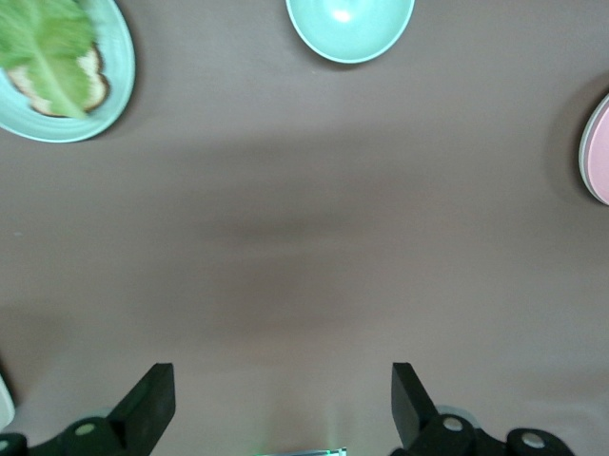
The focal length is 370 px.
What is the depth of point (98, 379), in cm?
59.3
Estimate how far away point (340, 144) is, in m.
0.483
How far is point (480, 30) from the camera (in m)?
0.445
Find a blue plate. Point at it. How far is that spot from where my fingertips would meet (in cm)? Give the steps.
Where the fingertips would meet: pixel (284, 371), depth: about 16.4 cm
Blue plate: pixel (345, 30), depth: about 42.1 cm
Forward = object depth - fingertip depth = 42.1 - 16.4 = 25.7 cm
Right of the fingertips: about 5.5 cm
Down from the fingertips: about -29.4 cm
Total distance = sqrt(forward^2 + right^2 + down^2) = sqrt(25.7^2 + 5.5^2 + (-29.4)^2) = 39.4 cm
